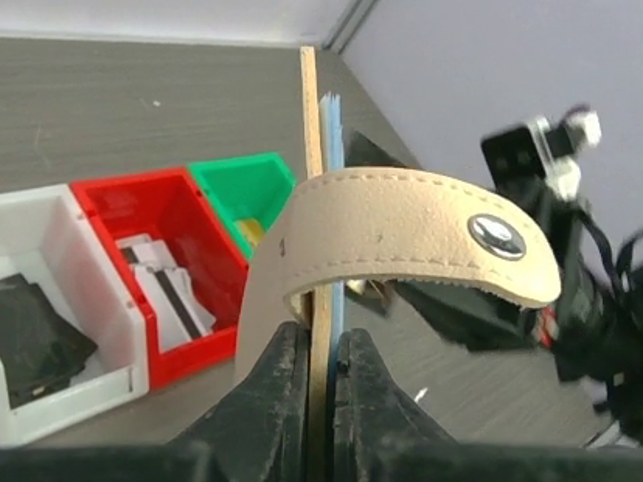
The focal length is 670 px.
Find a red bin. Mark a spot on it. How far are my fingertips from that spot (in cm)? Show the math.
Where the fingertips would meet: pixel (317, 339), depth: about 14.9 cm
Red bin: pixel (123, 190), depth: about 60.2 cm
Forward = object depth - fingertip depth = 60.2 - 14.9 = 45.3 cm
Right of the fingertips: about -18.2 cm
Down from the fingertips: about -8.0 cm
Distance = sqrt(forward^2 + right^2 + down^2) = sqrt(45.3^2 + (-18.2)^2 + (-8.0)^2) = 49.5 cm
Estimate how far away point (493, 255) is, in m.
0.11
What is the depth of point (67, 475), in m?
0.03
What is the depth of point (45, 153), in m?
0.67
